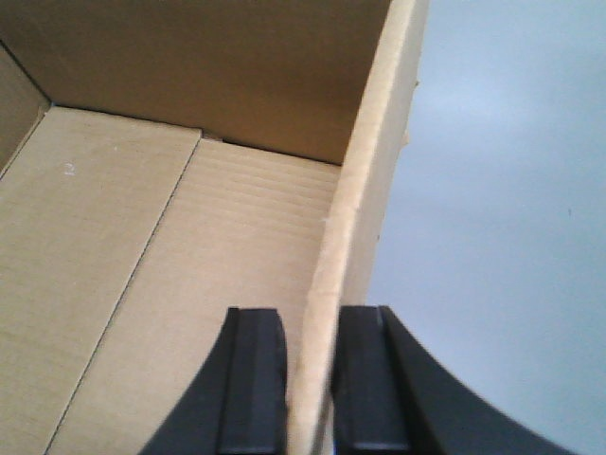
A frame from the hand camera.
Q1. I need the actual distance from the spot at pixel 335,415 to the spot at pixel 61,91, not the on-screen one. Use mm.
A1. ~373 millimetres

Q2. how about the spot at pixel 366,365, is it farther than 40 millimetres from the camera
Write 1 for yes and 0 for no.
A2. 1

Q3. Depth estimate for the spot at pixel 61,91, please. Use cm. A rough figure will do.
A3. Roughly 37 centimetres.

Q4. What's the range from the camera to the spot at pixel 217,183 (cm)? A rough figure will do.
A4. 34 centimetres from the camera.

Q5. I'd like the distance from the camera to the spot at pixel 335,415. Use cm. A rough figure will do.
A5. It's roughly 8 centimetres from the lens.

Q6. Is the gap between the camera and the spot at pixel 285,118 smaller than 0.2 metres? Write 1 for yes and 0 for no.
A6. 0

